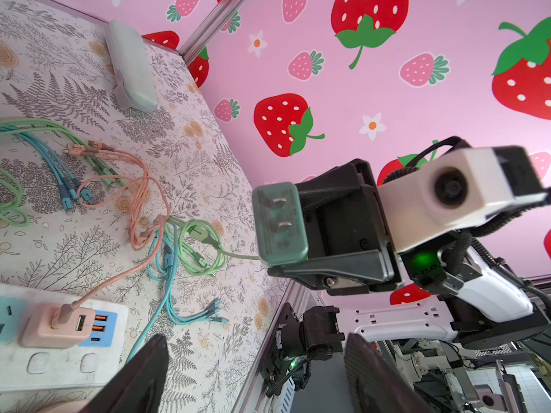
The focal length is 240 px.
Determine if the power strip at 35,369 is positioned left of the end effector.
Yes.
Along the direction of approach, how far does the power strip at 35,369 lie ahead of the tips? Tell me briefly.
Close to 7.2 centimeters.
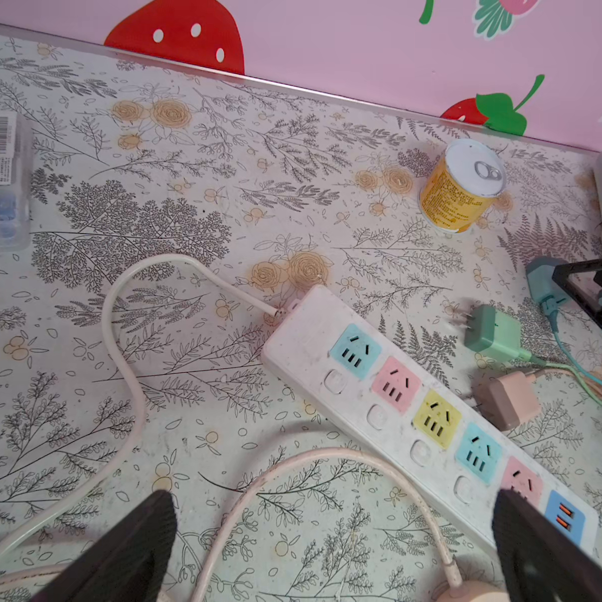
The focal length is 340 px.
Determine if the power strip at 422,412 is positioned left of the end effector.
No.
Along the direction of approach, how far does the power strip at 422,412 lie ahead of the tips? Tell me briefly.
Close to 15.0 centimeters.
